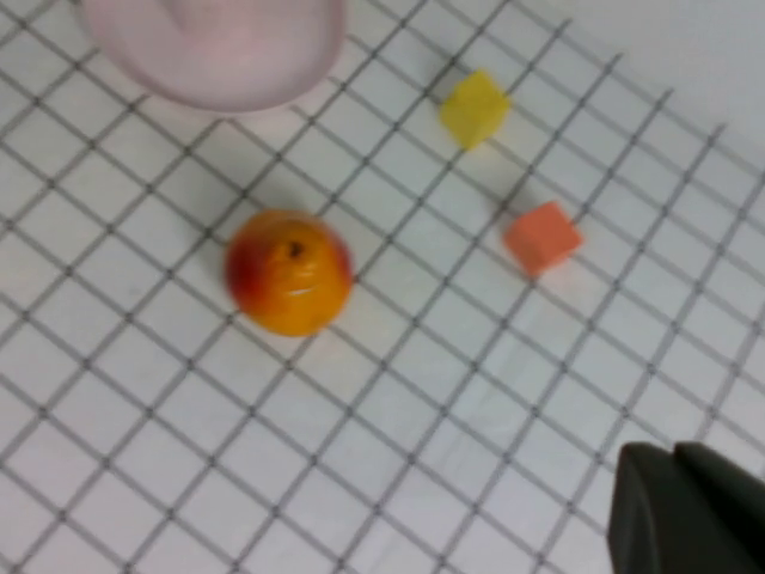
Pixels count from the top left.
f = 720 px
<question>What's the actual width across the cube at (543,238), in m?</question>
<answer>Best guess: 0.042 metres.</answer>
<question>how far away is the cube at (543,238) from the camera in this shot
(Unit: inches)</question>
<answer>Roughly 18.5 inches.</answer>
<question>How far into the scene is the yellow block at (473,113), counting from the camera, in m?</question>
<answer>Roughly 0.482 metres.</answer>
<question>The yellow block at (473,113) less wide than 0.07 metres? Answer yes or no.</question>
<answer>yes</answer>
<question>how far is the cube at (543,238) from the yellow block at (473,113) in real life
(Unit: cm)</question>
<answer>Approximately 9.6 centimetres.</answer>
